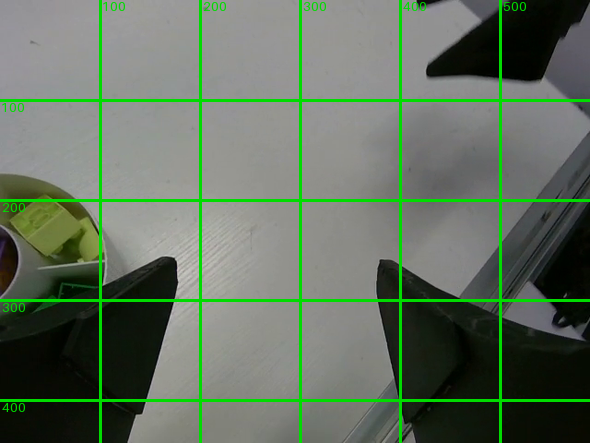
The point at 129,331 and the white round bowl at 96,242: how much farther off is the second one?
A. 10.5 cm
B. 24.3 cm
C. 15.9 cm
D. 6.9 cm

C

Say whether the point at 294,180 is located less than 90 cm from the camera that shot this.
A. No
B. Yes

B

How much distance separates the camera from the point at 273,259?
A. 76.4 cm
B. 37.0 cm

B

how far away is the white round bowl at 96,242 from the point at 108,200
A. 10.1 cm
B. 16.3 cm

A

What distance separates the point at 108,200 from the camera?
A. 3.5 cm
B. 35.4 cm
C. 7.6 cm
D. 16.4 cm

B

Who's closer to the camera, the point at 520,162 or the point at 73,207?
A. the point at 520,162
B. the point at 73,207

B

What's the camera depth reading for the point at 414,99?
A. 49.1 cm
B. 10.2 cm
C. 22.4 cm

A

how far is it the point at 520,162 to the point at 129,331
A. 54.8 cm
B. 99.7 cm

A

